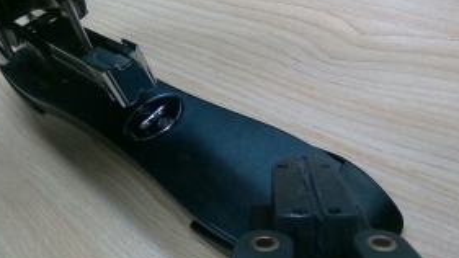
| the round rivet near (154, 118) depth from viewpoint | 15 cm |
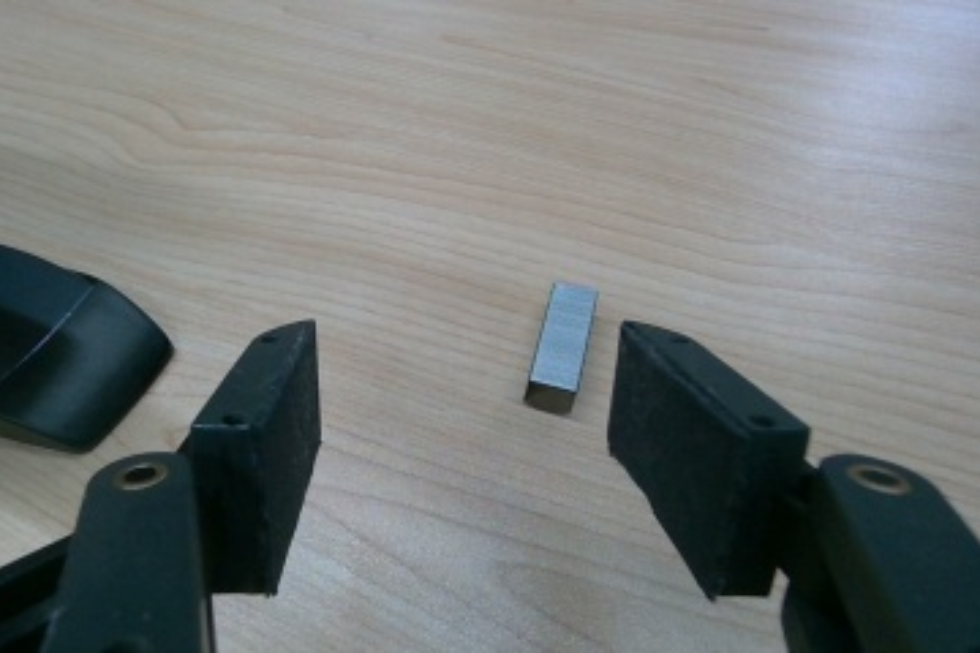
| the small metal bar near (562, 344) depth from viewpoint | 16 cm |
